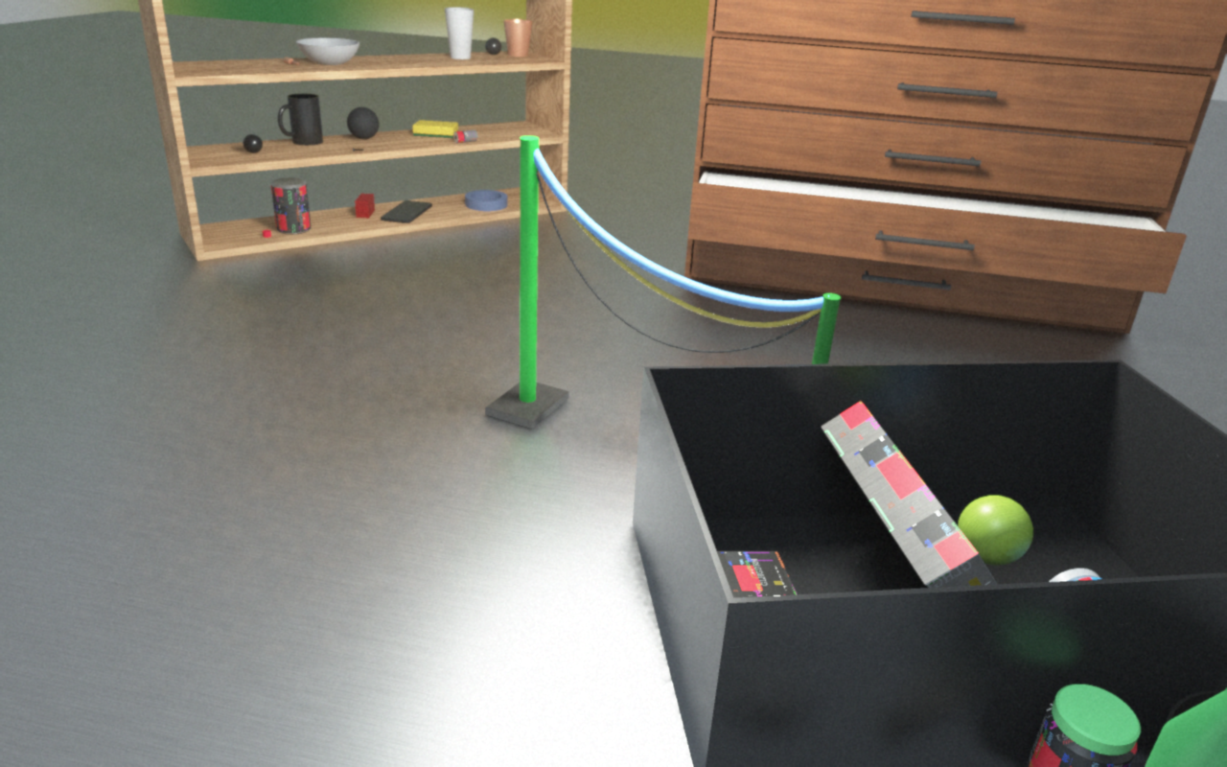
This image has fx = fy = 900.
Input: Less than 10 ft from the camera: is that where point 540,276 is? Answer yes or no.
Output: yes
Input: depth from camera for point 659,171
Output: approx. 8.9 ft
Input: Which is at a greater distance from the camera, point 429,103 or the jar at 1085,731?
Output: point 429,103
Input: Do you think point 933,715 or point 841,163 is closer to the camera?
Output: point 933,715
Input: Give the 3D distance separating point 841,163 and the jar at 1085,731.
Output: approx. 4.0 ft
